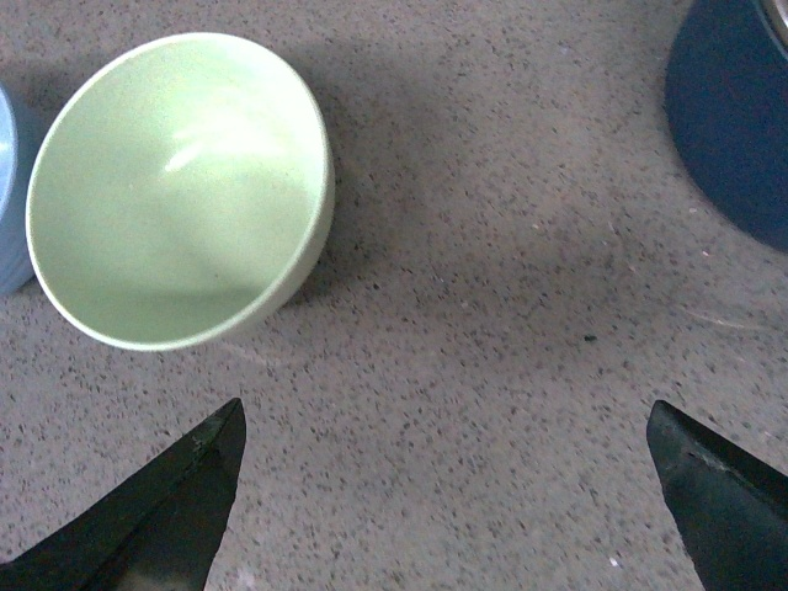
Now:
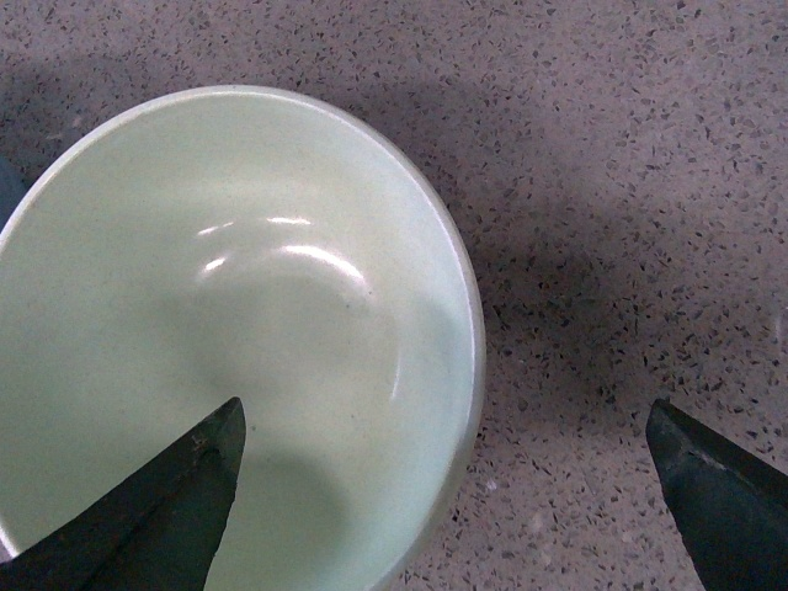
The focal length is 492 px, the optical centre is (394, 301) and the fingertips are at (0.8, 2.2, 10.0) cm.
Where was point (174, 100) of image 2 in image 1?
[146, 48]
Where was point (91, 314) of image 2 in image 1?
[100, 204]
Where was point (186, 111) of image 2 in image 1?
[155, 54]
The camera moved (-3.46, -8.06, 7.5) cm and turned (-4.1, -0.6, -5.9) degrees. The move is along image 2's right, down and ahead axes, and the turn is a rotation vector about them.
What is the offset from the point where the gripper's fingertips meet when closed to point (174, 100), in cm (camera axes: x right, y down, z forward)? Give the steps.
In image 1: (146, 48)
Lens distortion: small
With the camera's turn undone = (146, 48) rotated by (4.1, 0.6, 5.9) degrees = (172, -22)
Parallax in y = -22 - 100 = -122 px
Pixels from centre = -22 - 301 = -323 px
Depth = (focal length * move down - pixels from centre * move ahead) / parallax = (492 * (-8.06) - (-323) * 7.5) / (-122) = (-3965.52 - (-2422.5)) / (-122) = -1543.02 / (-122) = 12.6 cm
Right of the camera ≈ -5.8 cm
Down from the camera ≈ -5.3 cm
From the fingertips = (right, down, depth) - fingertips = (-5.8, -5.3, 12.6) - (0.8, 2.2, 10.0) = (-6.6, -7.5, 2.6) cm
If I closed now, would that point be between the fingertips? no
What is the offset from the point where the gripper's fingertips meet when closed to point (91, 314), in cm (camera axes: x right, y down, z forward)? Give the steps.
In image 1: (100, 204)
Lens distortion: small
With the camera's turn undone = (100, 204) rotated by (4.1, 0.6, 5.9) degrees = (115, 138)
Parallax in y = 138 - 314 = -176 px
Pixels from centre = 138 - 301 = -163 px
Depth = (focal length * move down - pixels from centre * move ahead) / parallax = (492 * (-8.06) - (-163) * 7.5) / (-176) = (-3965.52 - (-1222.5)) / (-176) = -2743.02 / (-176) = 15.6 cm
Right of the camera = (x - centre x) * depth / focal length = (91 - 394) * 15.6 / 492 = -9.6 cm
Down from the camera = (y - centre y) * depth / focal length = (314 - 301) * 15.6 / 492 = 0.4 cm
From the fingertips = (right, down, depth) - fingertips = (-9.6, 0.4, 15.6) - (0.8, 2.2, 10.0) = (-10.4, -1.8, 5.6) cm
If I closed now, would that point be between the fingertips? no
